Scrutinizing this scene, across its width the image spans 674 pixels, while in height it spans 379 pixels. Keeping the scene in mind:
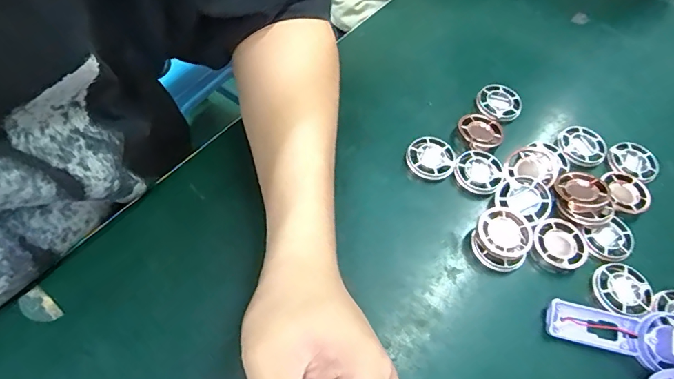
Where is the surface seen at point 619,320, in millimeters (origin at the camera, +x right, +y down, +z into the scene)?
(189, 88, 297)

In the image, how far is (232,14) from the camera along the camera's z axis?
12.29 inches

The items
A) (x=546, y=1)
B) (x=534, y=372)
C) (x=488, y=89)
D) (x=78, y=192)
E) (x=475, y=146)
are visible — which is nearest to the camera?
(x=78, y=192)

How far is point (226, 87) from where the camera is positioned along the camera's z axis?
117.9 centimetres

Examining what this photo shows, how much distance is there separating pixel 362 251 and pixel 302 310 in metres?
0.11

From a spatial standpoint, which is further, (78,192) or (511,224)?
(511,224)

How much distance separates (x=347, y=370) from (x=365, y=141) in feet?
0.68

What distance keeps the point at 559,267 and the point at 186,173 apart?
0.932 ft

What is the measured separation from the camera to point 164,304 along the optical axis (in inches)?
11.50

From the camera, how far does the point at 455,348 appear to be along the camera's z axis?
0.951 feet

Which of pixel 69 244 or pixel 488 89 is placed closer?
pixel 69 244

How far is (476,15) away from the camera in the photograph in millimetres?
488

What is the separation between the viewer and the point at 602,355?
292mm

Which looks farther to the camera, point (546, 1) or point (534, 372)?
point (546, 1)

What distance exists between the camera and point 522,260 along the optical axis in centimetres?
31.8

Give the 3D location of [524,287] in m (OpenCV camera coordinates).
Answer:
(0.134, 0.070, 0.319)

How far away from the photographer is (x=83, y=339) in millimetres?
274

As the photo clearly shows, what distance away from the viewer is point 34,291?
0.29m

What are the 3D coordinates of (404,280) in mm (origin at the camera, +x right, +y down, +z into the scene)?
(47, 64, 310)

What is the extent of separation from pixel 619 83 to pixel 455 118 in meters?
0.18

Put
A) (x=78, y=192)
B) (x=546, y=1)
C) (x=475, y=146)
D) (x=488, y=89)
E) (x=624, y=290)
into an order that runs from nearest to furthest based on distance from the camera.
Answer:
1. (x=78, y=192)
2. (x=624, y=290)
3. (x=475, y=146)
4. (x=488, y=89)
5. (x=546, y=1)

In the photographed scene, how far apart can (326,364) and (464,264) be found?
15.5cm

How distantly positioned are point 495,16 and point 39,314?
500mm
